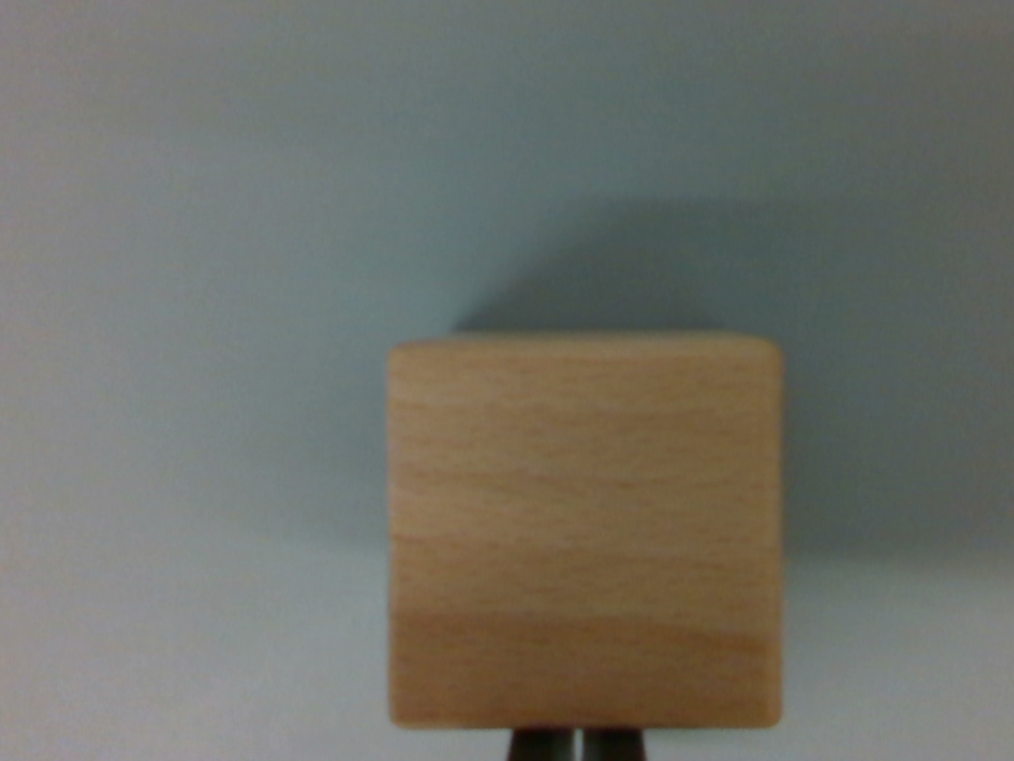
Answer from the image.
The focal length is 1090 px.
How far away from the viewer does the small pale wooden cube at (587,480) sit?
12 cm

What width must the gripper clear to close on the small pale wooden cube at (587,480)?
4 cm

